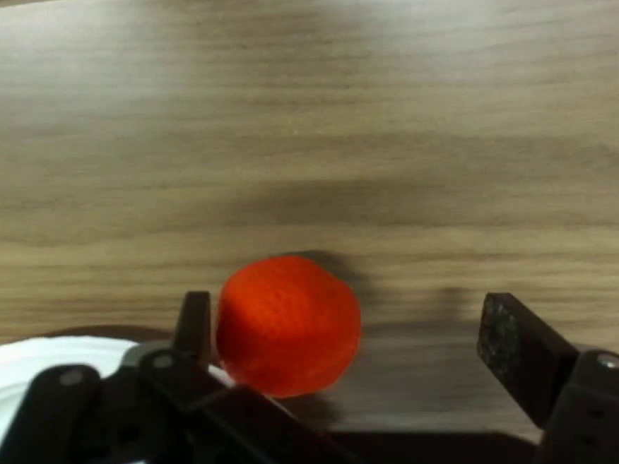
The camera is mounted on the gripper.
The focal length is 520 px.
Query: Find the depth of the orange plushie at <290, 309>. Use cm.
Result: Close to 14.6 centimeters.
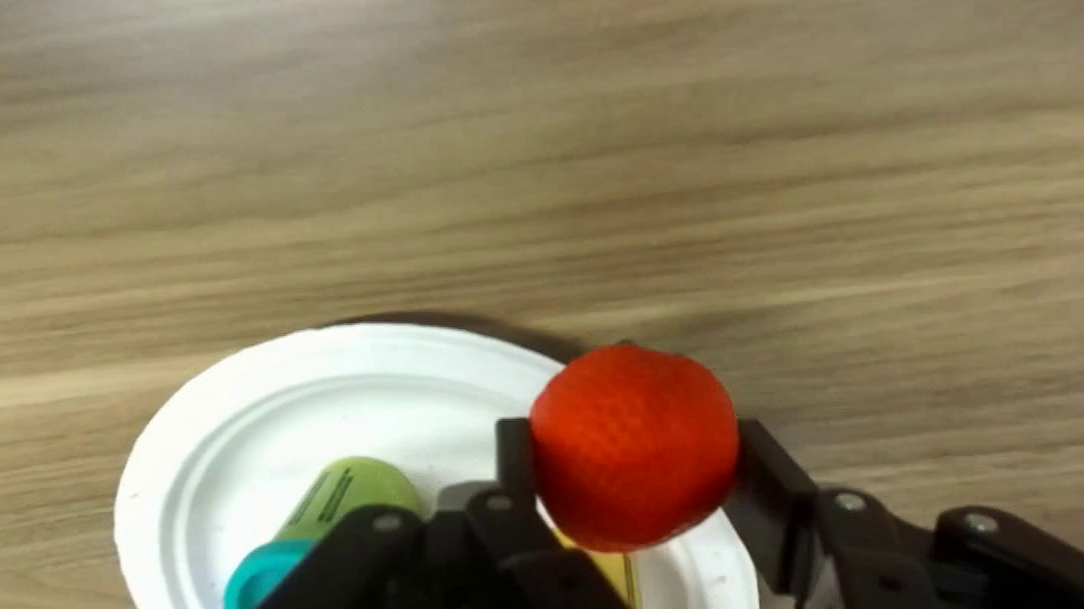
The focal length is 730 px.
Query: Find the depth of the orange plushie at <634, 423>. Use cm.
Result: Close to 14.1 centimeters.
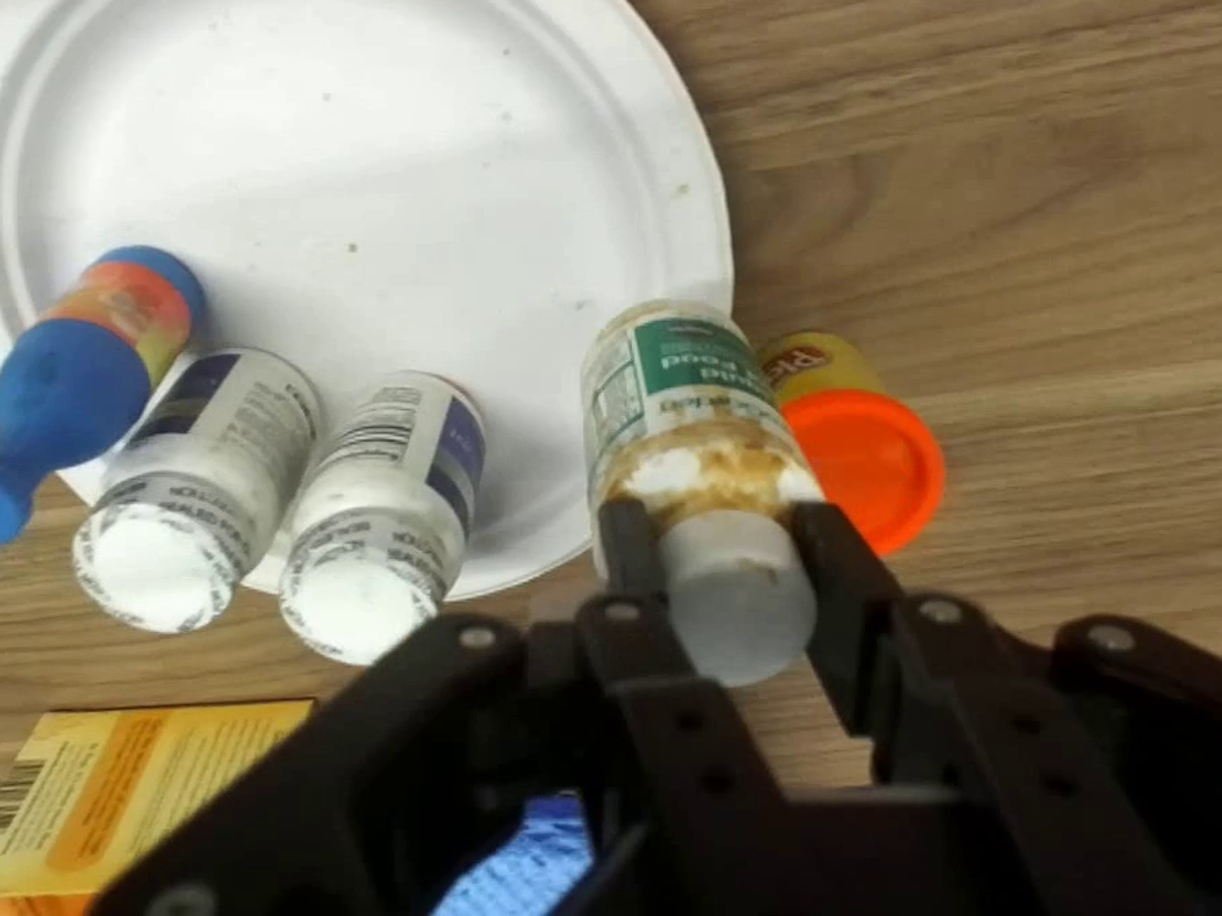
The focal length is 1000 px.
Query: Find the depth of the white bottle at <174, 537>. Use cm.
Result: Close to 23.8 centimeters.
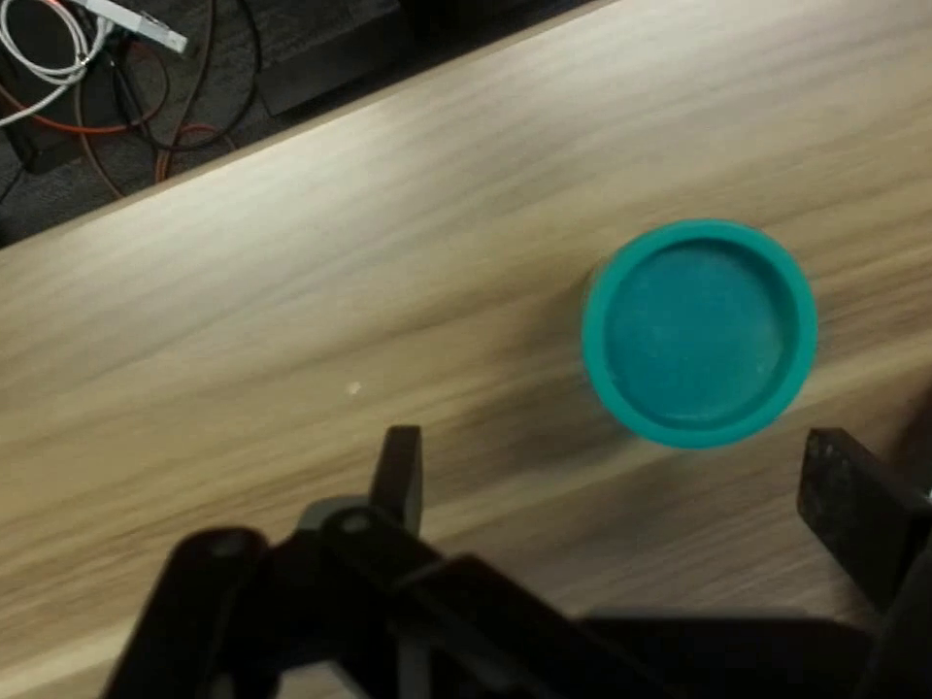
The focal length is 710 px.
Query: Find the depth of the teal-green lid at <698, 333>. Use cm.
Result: Close to 16.1 centimeters.
